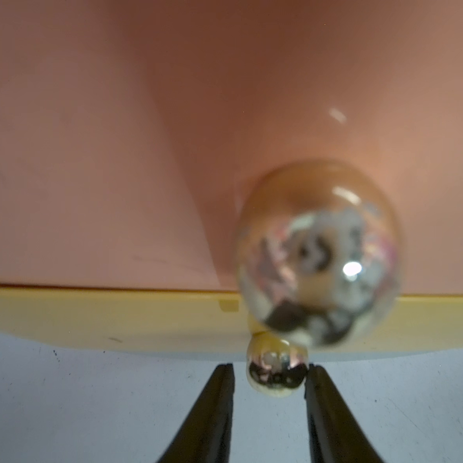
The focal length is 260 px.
The arm brings its fingertips to the knob seen at (322, 270) by translating the gripper 1 cm right, 6 cm up and 2 cm back.
